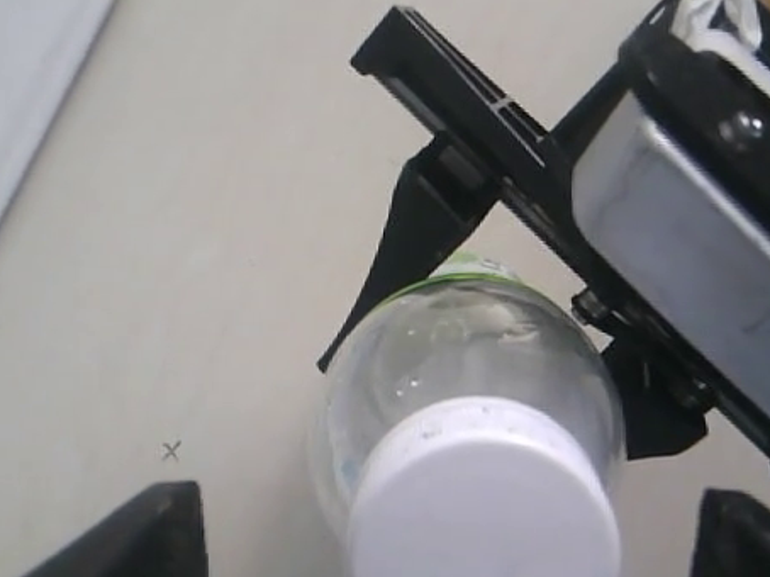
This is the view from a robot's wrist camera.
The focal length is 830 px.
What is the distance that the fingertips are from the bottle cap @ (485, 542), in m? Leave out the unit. 0.015
